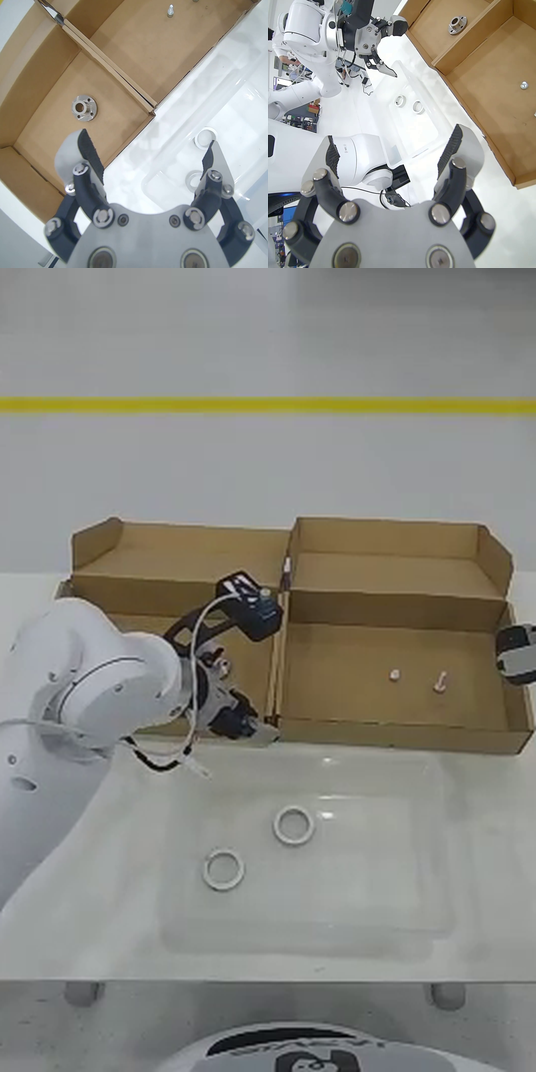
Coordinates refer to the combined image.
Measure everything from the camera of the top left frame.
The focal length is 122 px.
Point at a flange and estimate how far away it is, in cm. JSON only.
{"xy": [83, 107], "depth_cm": 25.2}
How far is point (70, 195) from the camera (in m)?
0.078
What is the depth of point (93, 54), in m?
0.185
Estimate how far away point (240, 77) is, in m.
0.242
